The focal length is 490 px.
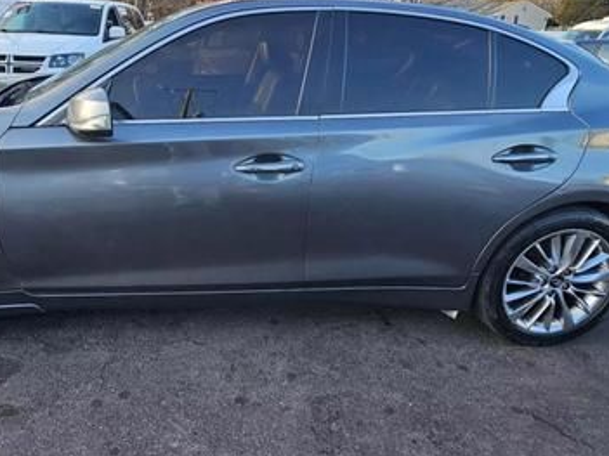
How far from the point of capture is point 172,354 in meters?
2.36

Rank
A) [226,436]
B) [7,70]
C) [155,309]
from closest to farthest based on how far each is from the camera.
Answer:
1. [226,436]
2. [155,309]
3. [7,70]

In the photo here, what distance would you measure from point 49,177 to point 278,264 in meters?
1.07

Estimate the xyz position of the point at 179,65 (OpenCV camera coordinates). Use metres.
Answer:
(-0.56, -0.73, 2.08)

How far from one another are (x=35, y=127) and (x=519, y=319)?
8.17ft

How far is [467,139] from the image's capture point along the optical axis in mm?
2284

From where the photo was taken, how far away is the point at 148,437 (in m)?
1.91

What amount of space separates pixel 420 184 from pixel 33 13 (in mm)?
7644

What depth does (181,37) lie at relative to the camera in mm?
2055

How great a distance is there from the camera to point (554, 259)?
2690 millimetres

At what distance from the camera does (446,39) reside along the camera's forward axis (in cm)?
237

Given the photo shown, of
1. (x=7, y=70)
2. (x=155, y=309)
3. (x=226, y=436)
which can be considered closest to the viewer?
(x=226, y=436)

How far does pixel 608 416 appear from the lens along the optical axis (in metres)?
2.38

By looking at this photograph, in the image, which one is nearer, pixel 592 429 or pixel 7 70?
pixel 592 429

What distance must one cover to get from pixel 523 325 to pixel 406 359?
649 mm

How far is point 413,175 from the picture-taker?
224 cm

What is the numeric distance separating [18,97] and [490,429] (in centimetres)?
262

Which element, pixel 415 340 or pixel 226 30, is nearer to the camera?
pixel 226 30

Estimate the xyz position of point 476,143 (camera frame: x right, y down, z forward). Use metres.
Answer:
(0.74, -0.39, 2.30)

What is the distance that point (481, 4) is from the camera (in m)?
40.0

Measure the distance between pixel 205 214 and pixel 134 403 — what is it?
833mm

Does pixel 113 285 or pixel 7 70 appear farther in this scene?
pixel 7 70

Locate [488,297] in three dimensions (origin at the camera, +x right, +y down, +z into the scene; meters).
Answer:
(0.87, 0.32, 2.64)
